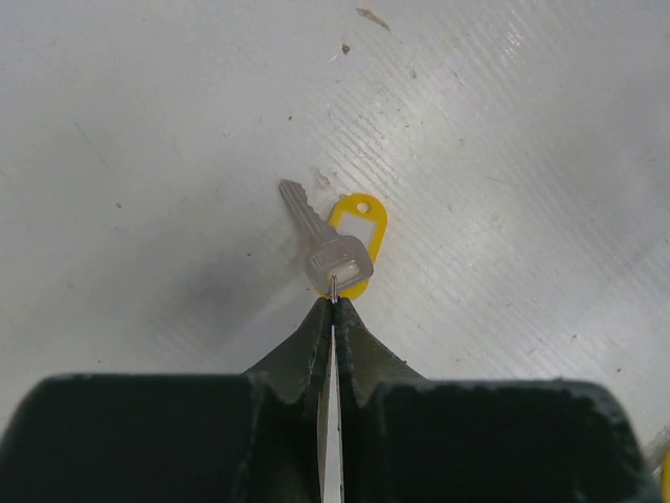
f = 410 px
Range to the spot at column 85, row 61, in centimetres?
15.7 centimetres
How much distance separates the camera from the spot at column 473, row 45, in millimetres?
168 millimetres
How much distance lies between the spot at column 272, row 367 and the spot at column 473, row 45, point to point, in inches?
6.1 inches
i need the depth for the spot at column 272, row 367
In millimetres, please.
83 millimetres
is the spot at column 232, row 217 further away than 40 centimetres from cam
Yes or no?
no
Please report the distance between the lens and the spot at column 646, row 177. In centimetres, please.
18.1 centimetres
